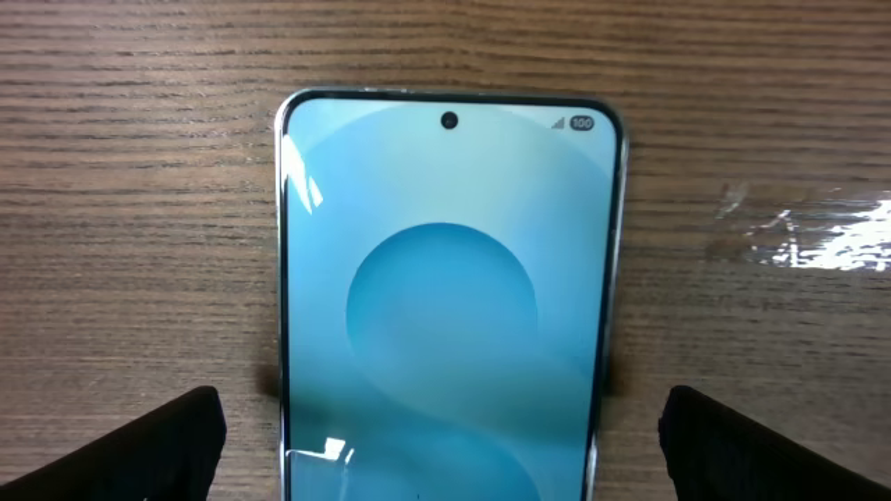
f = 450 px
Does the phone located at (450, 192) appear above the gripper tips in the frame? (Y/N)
Y
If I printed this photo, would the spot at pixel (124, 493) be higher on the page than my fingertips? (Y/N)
N
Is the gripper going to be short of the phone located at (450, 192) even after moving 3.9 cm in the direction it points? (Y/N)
N
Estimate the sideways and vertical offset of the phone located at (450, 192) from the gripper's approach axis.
right 0.2 cm, up 4.2 cm
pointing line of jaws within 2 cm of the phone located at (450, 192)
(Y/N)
N
